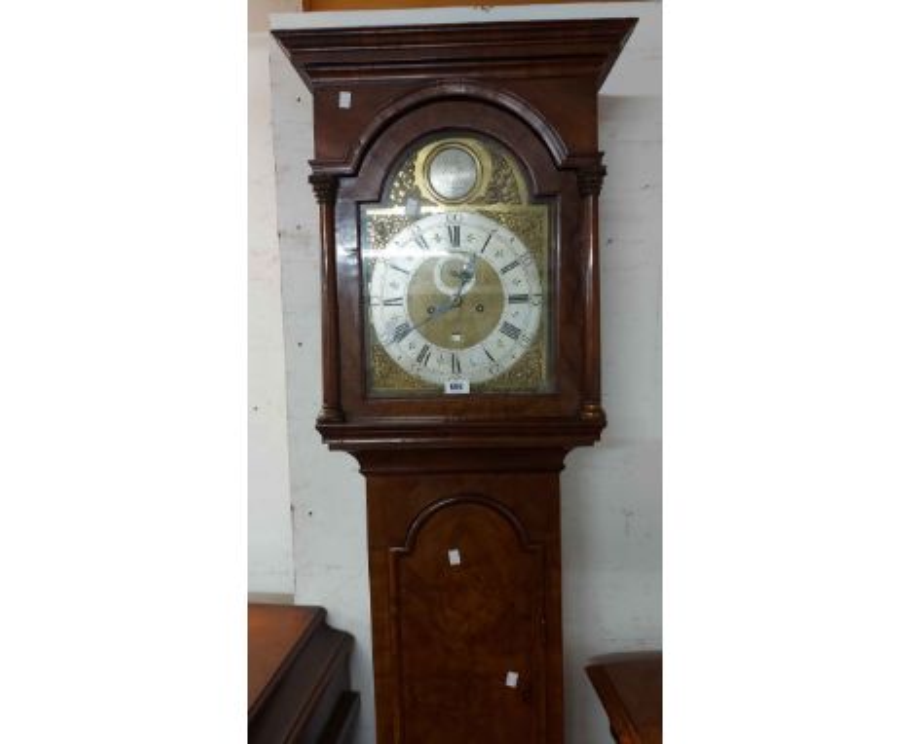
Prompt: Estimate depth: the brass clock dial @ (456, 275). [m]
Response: 1.32

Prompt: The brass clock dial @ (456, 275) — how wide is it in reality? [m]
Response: 0.30

